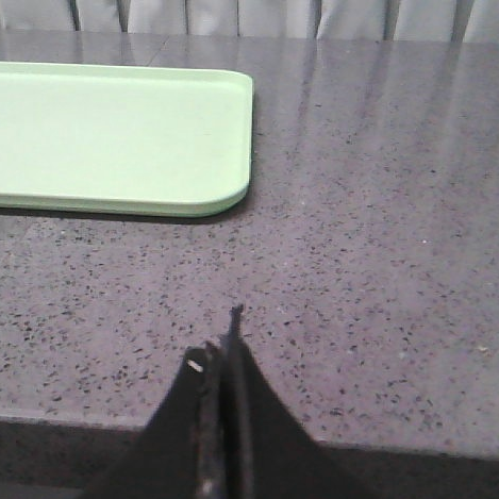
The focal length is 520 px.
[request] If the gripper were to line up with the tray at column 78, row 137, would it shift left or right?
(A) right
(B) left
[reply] B
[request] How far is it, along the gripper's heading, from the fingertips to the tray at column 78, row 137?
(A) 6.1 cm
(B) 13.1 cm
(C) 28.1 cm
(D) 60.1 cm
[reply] C
